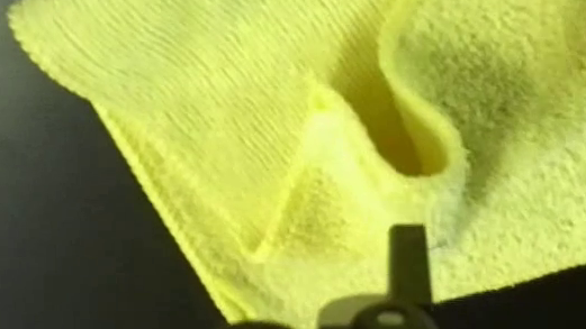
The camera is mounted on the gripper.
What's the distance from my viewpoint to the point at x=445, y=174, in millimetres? approx. 207 mm
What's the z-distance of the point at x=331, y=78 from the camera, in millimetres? approx. 214 mm
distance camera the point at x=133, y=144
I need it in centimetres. approx. 23.1 cm
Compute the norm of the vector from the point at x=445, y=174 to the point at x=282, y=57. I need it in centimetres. approx. 5.2 cm
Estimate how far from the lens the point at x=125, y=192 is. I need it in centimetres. approx. 25.1 cm
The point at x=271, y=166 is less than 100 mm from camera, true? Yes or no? no
